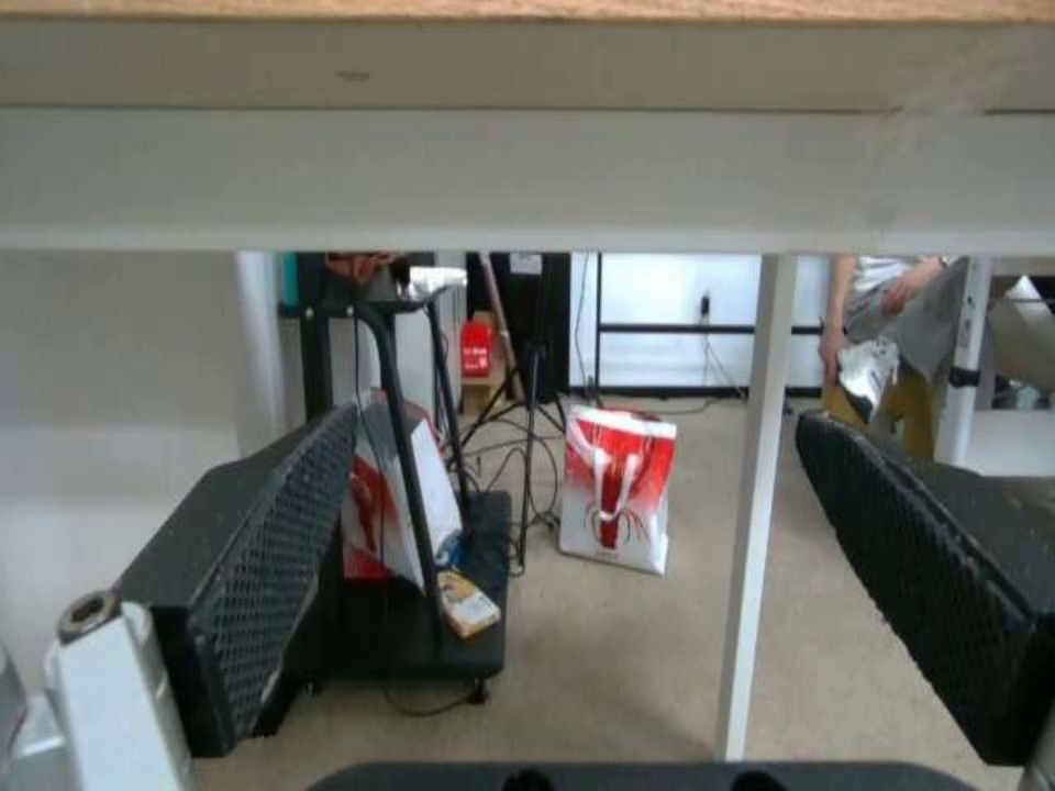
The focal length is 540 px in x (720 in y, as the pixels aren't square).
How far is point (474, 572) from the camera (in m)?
1.273
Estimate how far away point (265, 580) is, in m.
0.085
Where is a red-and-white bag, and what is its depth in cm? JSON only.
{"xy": [617, 452], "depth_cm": 143.8}
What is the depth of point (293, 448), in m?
0.100
